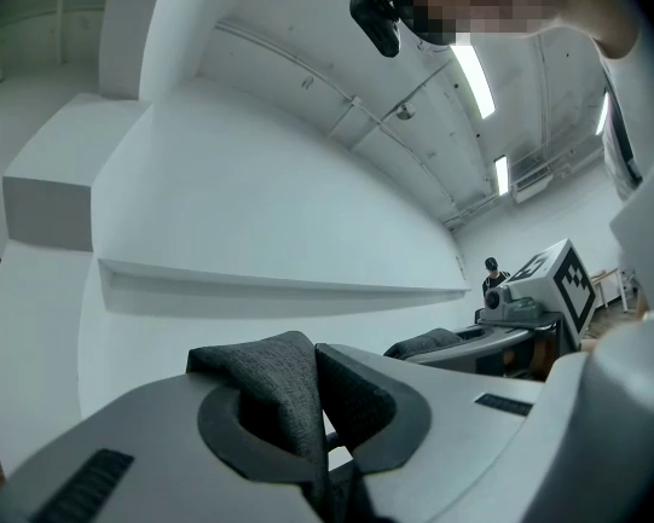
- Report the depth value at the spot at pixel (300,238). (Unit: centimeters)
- 93.9 cm
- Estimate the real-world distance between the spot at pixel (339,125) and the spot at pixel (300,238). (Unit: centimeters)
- 158.9 cm
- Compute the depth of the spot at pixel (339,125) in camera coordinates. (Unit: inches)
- 67.4 in
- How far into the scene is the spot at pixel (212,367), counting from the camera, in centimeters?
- 6.3 cm
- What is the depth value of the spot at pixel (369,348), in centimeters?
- 114.9 cm
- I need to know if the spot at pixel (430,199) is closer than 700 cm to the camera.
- Yes
